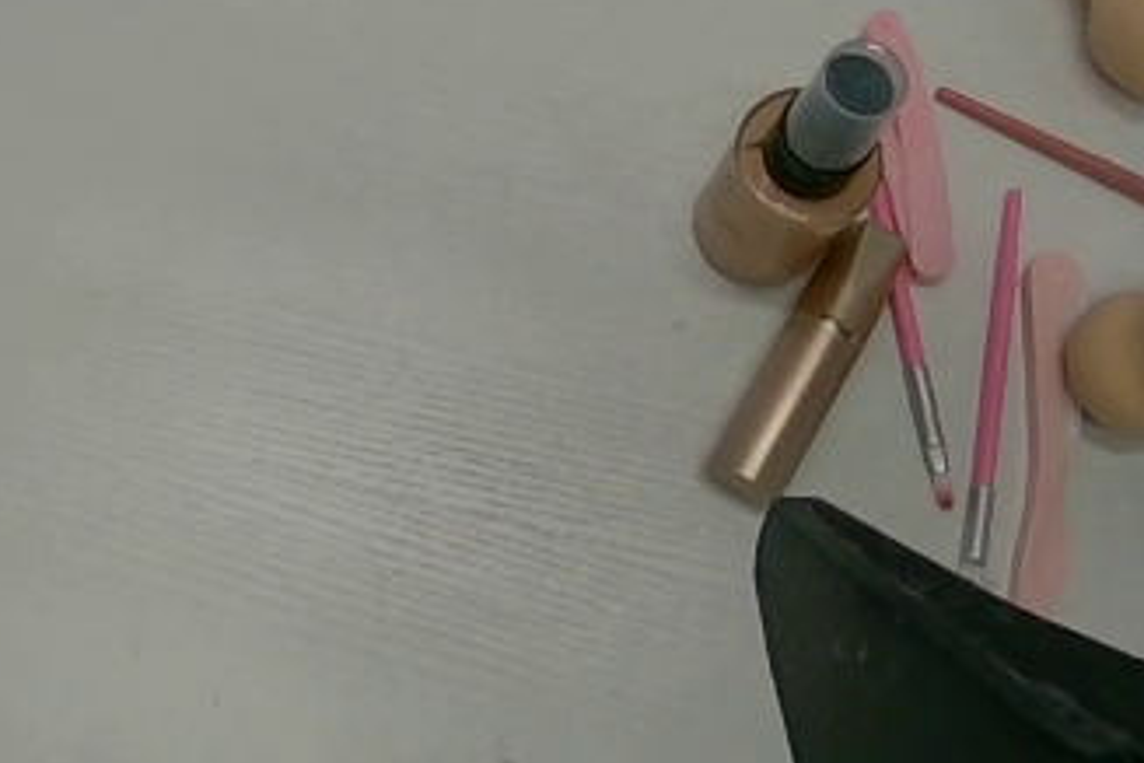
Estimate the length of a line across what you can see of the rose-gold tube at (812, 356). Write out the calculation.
Physical size ≈ 7.9 cm
Opposite edges: (736, 491), (884, 233)
Size in the image = √((884 - 736)² + (491 - 233)²) = 297 px
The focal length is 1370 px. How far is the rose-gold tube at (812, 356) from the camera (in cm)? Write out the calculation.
Depth = focal length · physical size / size in the image = 1370 · 7.9 / 297 = 36.4 cm
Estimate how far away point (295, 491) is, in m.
0.358
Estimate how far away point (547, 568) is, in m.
0.353
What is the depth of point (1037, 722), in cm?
8.5
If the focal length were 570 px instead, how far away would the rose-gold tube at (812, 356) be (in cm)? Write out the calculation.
Depth = focal length · physical size / size in the image = 570 · 7.9 / 297 = 15.2 cm
